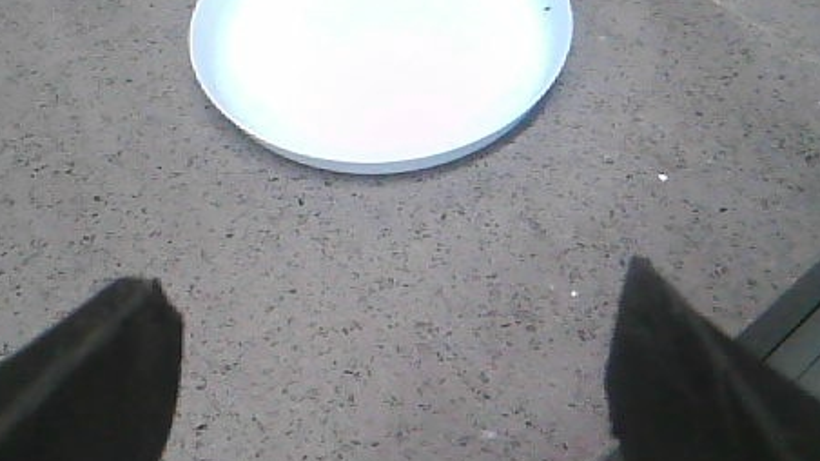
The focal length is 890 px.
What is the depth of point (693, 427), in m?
0.092
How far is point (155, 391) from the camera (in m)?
0.105
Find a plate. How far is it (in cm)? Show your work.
Location: (376, 37)
Edge pixels: (191, 39), (570, 39)
Size in pixels = 570 - 191 = 379 px
Physical size ~ 18.1 cm
Depth = focal length * physical size / size in pixels = 890 * 18.1 / 379 = 42.5 cm
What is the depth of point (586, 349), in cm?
33.2
